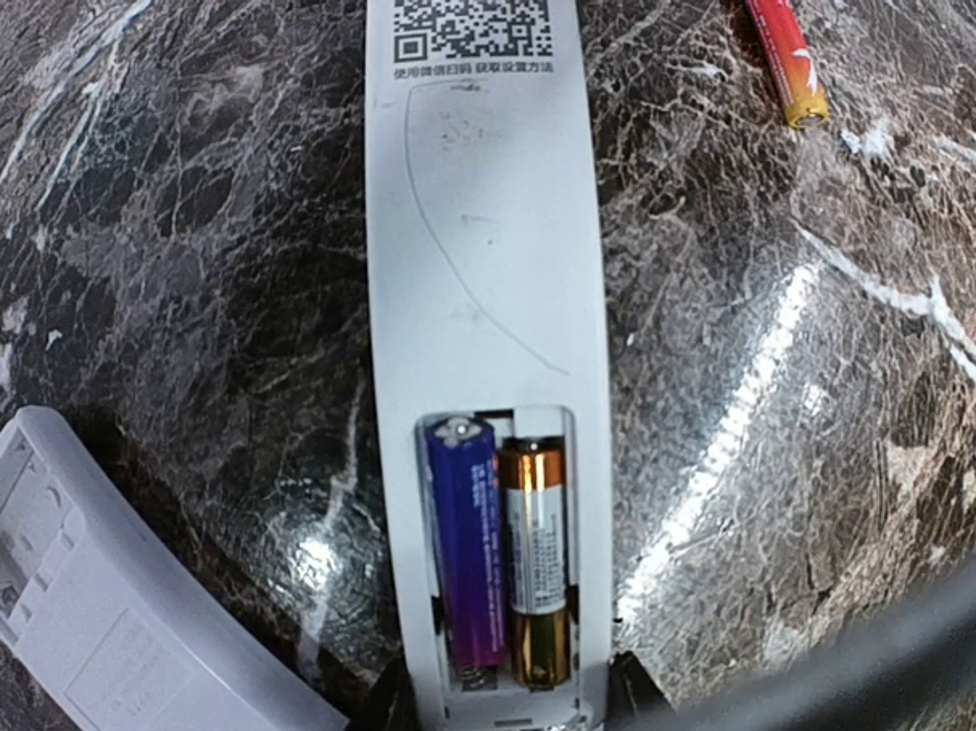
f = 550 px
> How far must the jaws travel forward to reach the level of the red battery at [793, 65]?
About 5.2cm.
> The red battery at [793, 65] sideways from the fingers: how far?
Right: 6.0cm.
